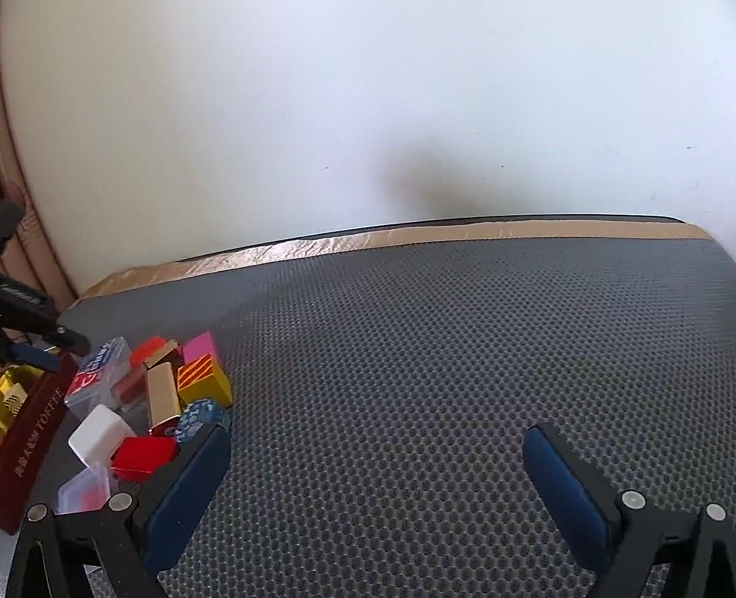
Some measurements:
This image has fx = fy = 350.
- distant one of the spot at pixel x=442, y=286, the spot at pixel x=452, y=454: the spot at pixel x=442, y=286
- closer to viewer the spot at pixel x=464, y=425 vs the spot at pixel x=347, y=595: the spot at pixel x=347, y=595
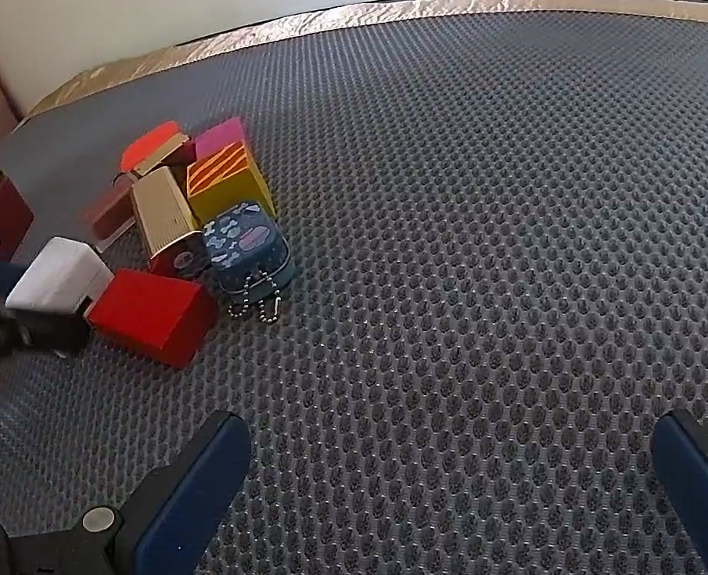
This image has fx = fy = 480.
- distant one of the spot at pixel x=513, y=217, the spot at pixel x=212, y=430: the spot at pixel x=513, y=217
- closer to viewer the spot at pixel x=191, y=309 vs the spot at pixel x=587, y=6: the spot at pixel x=191, y=309
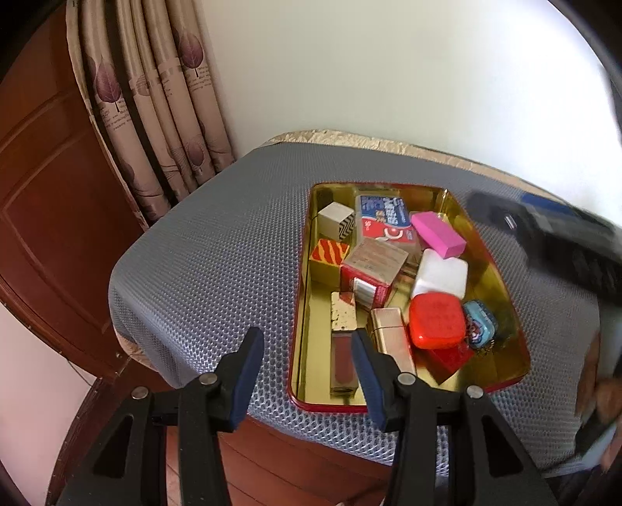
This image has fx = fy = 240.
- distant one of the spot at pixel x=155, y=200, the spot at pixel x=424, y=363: the spot at pixel x=155, y=200
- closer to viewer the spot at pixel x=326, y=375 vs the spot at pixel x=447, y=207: the spot at pixel x=326, y=375
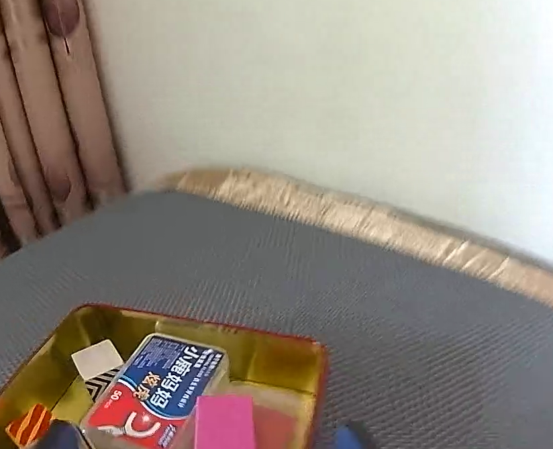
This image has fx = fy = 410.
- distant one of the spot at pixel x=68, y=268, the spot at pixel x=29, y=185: the spot at pixel x=29, y=185
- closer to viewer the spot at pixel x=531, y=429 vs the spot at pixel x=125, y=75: the spot at pixel x=531, y=429
